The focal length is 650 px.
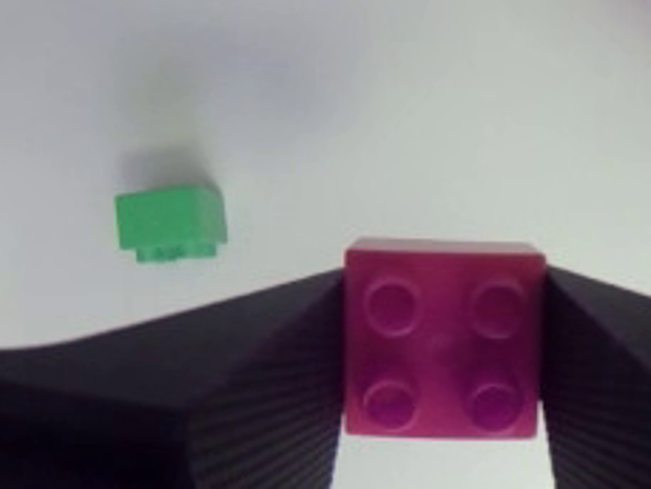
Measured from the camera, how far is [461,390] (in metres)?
0.098

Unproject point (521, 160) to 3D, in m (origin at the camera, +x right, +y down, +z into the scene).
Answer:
(0.073, -0.031, 0.232)

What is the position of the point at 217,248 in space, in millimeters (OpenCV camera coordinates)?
(-41, 2, 243)

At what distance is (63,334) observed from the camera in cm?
25.2

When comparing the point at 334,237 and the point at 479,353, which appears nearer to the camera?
the point at 479,353

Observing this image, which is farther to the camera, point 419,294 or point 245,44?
point 245,44

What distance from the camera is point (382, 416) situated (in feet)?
0.328

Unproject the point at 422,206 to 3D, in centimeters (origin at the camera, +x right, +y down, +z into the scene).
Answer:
(3.5, -1.4, 23.6)

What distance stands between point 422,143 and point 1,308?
0.630ft

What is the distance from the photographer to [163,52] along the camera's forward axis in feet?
0.824

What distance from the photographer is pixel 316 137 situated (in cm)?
24.2

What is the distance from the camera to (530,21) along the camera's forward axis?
233 millimetres

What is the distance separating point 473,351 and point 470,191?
0.145 metres

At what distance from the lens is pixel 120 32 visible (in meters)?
0.254

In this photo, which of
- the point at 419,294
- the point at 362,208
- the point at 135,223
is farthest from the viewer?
the point at 362,208

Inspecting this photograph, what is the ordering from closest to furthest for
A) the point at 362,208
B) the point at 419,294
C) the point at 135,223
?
the point at 419,294 < the point at 135,223 < the point at 362,208

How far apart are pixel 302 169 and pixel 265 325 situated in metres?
0.174

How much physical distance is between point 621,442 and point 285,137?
19.9 cm

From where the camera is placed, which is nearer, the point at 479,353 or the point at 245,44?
the point at 479,353

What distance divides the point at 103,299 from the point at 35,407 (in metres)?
0.214

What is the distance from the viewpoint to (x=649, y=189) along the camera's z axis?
22.5cm

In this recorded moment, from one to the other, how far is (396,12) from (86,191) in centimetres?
14.5

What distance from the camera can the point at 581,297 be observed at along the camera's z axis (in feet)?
0.254
